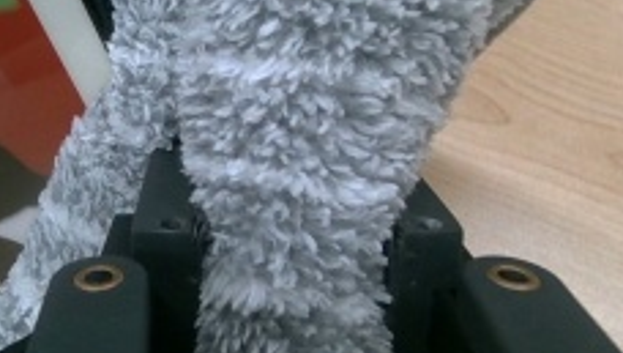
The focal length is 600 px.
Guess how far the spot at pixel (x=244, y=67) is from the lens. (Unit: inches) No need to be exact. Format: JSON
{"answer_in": 3}
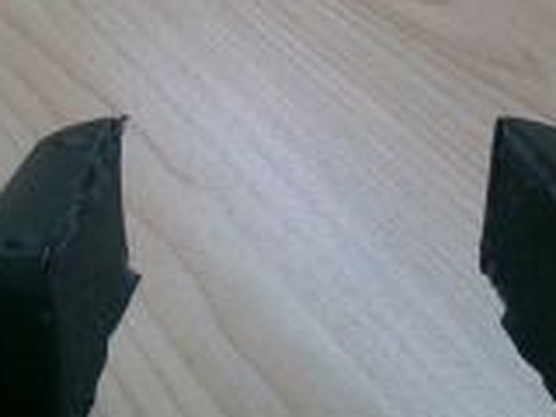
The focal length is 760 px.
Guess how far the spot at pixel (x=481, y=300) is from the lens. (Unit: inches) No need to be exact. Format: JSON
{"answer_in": 7}
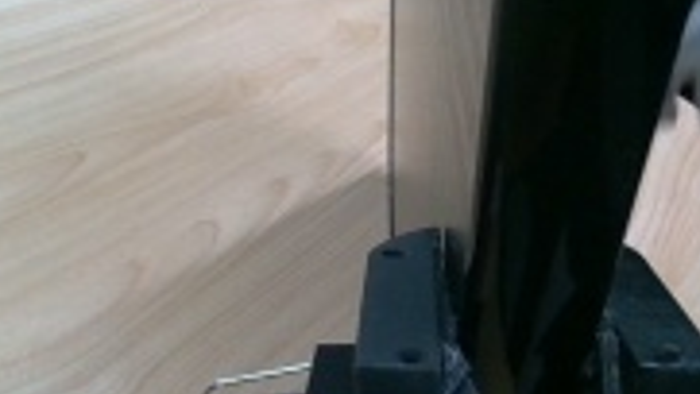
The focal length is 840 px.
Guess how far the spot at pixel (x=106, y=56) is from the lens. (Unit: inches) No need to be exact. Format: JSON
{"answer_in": 17}
